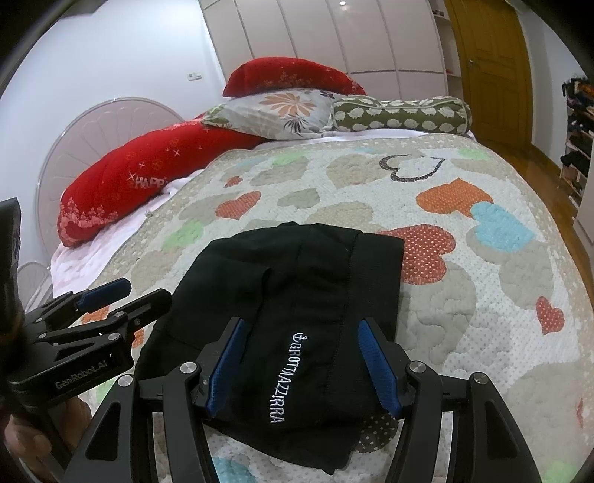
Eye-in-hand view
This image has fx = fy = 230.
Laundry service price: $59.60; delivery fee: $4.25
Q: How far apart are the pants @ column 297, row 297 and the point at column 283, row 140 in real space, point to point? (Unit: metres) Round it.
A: 0.65 meters
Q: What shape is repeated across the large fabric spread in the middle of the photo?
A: Hearts in several colours are repeated across it.
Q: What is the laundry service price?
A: $59.60
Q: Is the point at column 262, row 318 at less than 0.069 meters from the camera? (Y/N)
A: N
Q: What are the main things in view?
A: There is a bed with a quilt and several pillows, a folded black garment, black gripper arms with blue pads, pale cabinet panels and a wooden door.
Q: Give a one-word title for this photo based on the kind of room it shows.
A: Bedroom
